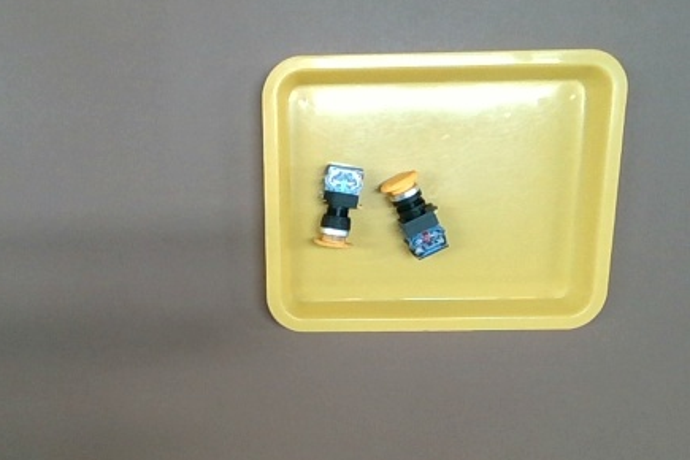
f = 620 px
(1) Estimate the yellow tray at (508, 134)'s real width, not how big it looks in the image.
Solution: Maybe 335 mm.
